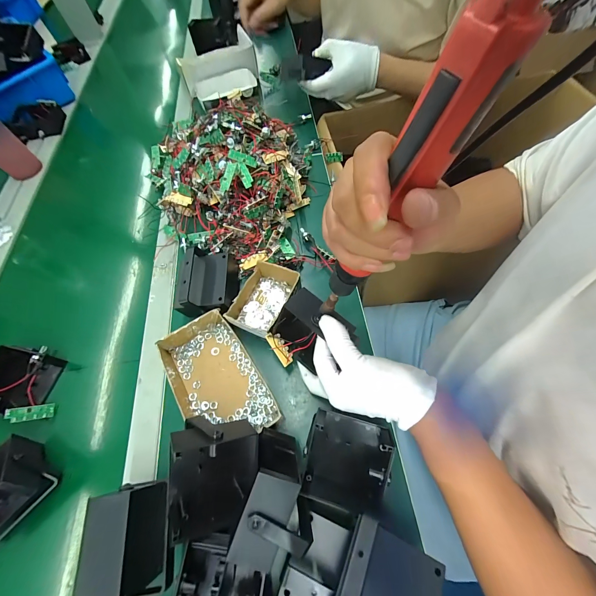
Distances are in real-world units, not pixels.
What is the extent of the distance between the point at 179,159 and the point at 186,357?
364 mm

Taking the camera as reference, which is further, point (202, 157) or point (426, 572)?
point (202, 157)

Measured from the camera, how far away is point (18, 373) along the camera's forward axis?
1.333 ft

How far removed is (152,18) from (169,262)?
75.23 inches

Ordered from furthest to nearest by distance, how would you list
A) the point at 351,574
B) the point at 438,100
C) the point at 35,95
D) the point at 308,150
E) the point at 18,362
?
1. the point at 35,95
2. the point at 308,150
3. the point at 18,362
4. the point at 351,574
5. the point at 438,100

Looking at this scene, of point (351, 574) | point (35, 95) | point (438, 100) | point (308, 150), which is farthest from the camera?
point (35, 95)

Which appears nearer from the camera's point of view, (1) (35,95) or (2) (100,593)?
(2) (100,593)

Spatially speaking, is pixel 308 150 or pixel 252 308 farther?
pixel 308 150

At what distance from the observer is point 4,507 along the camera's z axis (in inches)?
12.74

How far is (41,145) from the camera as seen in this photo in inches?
27.44

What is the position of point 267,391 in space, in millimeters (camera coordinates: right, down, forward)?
(-41, 126, 370)

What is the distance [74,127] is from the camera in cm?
79.0

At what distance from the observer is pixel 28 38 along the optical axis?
65.1cm

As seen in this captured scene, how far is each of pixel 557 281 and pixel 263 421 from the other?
336 mm

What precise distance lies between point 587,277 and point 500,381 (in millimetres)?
124

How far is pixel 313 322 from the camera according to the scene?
0.305 metres

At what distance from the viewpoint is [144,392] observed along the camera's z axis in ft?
1.275

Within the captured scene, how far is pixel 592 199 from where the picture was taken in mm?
223

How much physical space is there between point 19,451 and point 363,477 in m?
0.413

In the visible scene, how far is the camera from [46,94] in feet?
2.334

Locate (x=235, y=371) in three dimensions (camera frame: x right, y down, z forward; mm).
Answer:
(-89, 104, 387)

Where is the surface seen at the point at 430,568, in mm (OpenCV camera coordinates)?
(115, 235, 239)

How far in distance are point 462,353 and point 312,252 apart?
26.9cm
